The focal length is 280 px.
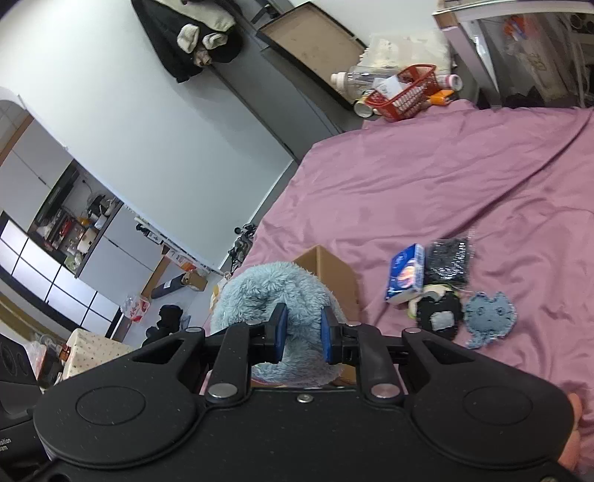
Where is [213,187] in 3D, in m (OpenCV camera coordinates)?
(-0.544, -0.338, 1.564)

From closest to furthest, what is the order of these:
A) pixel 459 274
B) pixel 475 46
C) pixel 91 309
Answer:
1. pixel 459 274
2. pixel 475 46
3. pixel 91 309

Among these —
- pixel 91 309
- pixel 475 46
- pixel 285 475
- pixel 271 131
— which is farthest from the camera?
pixel 91 309

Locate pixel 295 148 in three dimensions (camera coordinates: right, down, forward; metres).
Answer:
(-0.062, -0.654, 1.817)

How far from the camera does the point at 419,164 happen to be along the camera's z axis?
49.1 centimetres

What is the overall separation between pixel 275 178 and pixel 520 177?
1.650 metres

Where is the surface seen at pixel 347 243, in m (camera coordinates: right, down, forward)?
(0.075, -0.001, 0.488)

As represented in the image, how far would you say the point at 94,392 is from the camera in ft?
0.143

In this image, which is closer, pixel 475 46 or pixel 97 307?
pixel 475 46

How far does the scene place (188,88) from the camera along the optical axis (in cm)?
135.3

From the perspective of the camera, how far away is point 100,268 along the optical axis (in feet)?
6.850

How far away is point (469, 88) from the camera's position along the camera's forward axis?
565 millimetres

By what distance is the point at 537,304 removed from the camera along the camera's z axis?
0.721ft

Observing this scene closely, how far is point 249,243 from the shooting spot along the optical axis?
1610mm

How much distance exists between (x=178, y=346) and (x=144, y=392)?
3.1 centimetres

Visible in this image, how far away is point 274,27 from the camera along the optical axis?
0.724 metres

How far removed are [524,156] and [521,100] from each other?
56.5cm

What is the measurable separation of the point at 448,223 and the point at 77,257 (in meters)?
2.897

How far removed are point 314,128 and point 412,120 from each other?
1053 mm

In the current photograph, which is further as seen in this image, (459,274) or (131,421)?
(459,274)

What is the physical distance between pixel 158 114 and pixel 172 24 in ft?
1.770

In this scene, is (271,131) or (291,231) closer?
(291,231)

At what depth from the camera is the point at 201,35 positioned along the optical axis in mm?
936
